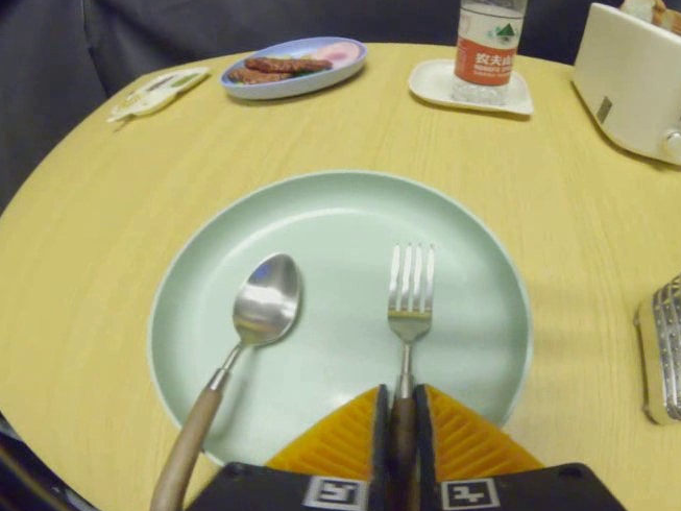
Query: Say the depth of the spot at x=397, y=235. Roughly is fine. Don't use digits.
Result: eight inches
Query: Say the depth of the fork seen at x=409, y=308. Roughly is fine. Don't use digits.
Result: seven inches
Query: Say the depth of the plate seen at x=317, y=209. Roughly is fine. Don't use digits.
Result: nine inches
Query: Say the depth of the spot at x=561, y=431. Roughly is fine. Don't use digits.
Result: five inches
Query: Say the depth of the spot at x=211, y=346. Roughly is fine. Don't use digits.
Result: seven inches
Query: Say the depth of the spot at x=144, y=107. Roughly is fine. Don't use digits.
Result: sixteen inches
Query: How much is the distance from the plate seen at x=317, y=209 to the fork seen at x=409, y=308? Roughly is fine. Don't use digits.
Result: four inches
